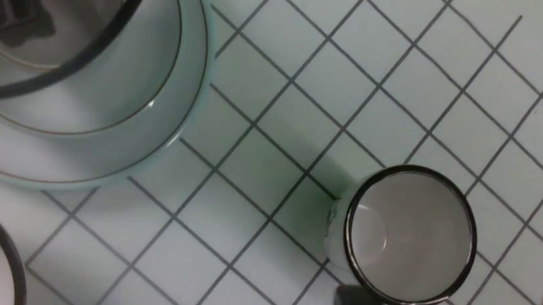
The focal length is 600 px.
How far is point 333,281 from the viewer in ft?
1.304

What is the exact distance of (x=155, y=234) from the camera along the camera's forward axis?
14.64 inches

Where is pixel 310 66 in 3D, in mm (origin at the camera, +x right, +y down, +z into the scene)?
(26, -58, 407)

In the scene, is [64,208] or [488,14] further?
[488,14]

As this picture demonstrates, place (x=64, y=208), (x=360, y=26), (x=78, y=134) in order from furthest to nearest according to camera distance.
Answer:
1. (x=360, y=26)
2. (x=64, y=208)
3. (x=78, y=134)

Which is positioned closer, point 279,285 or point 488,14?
point 279,285

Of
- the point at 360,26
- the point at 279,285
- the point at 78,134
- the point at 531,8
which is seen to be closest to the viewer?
the point at 78,134

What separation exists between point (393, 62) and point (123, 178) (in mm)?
200

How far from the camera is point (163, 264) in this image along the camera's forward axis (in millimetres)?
371

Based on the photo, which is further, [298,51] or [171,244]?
[298,51]

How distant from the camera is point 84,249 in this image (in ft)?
1.183

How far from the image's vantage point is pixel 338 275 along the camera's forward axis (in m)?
0.398

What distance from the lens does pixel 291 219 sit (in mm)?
394

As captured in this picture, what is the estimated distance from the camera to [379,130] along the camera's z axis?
0.415 metres

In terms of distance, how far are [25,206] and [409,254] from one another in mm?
233

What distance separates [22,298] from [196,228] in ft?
0.371

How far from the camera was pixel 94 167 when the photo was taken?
35.2 centimetres

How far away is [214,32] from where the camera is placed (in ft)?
1.231

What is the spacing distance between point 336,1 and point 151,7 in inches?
5.27

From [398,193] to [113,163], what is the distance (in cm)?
16.9

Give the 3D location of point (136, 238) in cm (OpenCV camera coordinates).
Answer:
(-8.3, 5.3, 36.9)

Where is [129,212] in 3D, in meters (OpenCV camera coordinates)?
(-0.088, 0.037, 0.369)

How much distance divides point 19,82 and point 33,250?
101 millimetres
